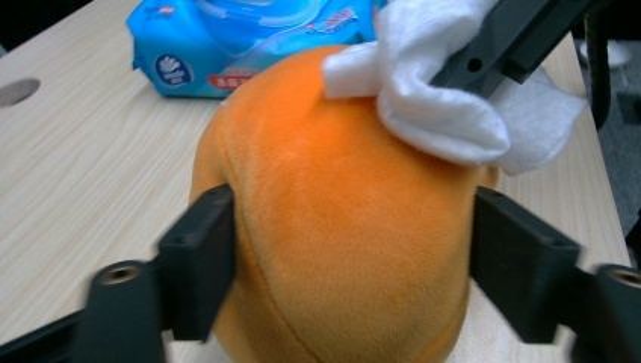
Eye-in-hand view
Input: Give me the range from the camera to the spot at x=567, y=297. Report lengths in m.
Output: 0.065 meters.
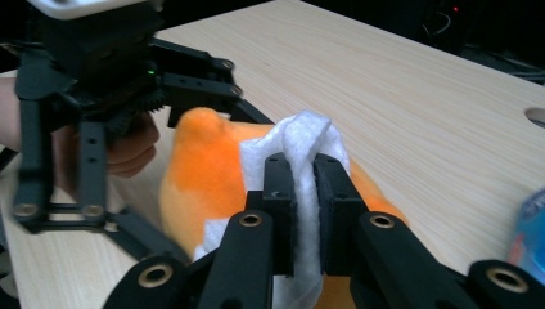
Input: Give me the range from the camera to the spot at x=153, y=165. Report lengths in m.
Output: 0.279 meters.
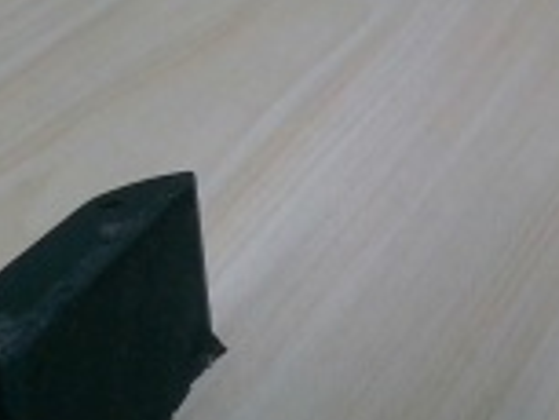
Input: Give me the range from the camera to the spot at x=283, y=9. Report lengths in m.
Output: 0.214 meters.
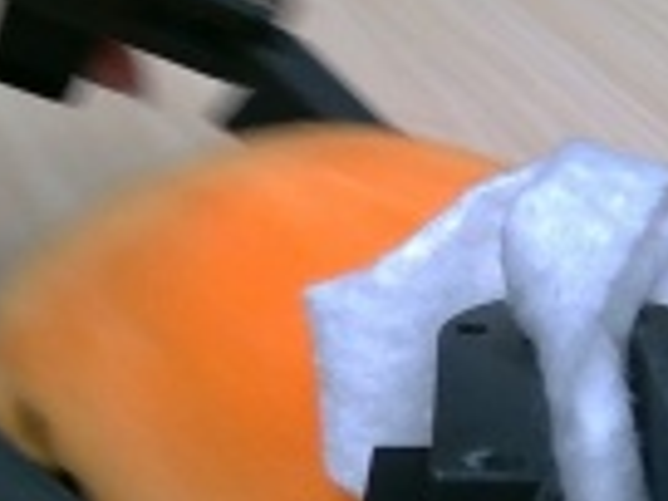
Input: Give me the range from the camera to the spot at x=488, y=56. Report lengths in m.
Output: 0.347 meters.
